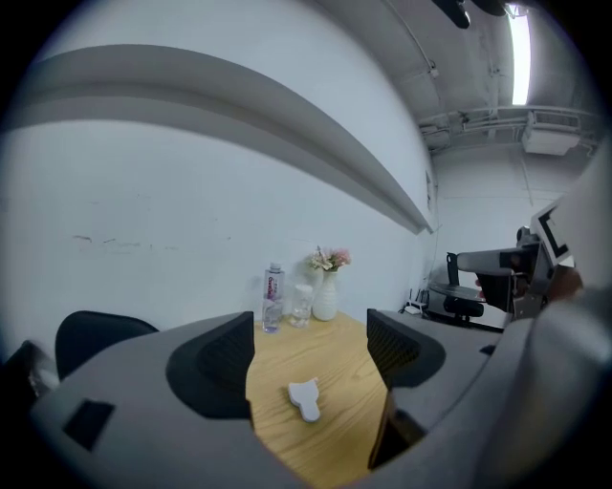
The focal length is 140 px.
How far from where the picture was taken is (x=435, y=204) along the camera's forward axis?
6.664ft

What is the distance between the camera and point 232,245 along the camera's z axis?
0.411 m

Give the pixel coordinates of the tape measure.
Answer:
(304, 398)

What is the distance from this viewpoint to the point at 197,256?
1.142 ft

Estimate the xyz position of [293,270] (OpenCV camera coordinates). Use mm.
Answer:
(-63, 112, 552)

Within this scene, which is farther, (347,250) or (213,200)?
(347,250)

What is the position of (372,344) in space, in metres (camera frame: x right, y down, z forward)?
(0.041, 0.066, 0.077)

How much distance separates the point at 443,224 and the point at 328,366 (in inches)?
115.58

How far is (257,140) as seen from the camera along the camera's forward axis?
16.74 inches

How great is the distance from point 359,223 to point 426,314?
5.231 feet

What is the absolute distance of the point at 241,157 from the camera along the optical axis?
0.401 m

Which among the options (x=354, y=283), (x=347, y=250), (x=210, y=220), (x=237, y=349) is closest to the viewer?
(x=237, y=349)

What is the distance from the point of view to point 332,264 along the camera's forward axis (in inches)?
20.10

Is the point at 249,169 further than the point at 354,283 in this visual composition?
No

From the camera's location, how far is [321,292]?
533 millimetres

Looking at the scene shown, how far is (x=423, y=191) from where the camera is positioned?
1.354 meters

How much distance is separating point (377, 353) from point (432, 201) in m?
2.739

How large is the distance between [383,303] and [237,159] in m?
1.422
